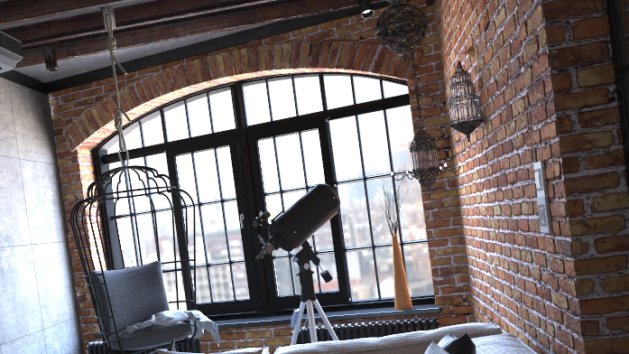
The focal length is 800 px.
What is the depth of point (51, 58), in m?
5.590
